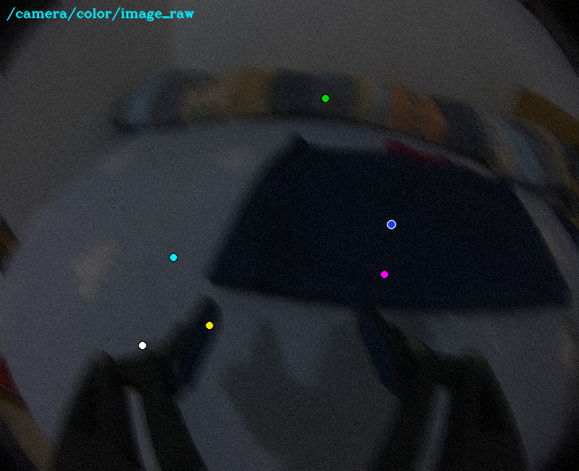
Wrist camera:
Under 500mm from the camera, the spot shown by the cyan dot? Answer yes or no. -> yes
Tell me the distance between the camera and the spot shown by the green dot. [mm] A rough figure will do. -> 472
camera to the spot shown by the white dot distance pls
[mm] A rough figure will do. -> 156
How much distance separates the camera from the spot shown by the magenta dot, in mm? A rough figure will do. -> 185
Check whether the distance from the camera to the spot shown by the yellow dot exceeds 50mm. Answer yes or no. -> yes
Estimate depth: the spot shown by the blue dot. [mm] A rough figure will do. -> 227
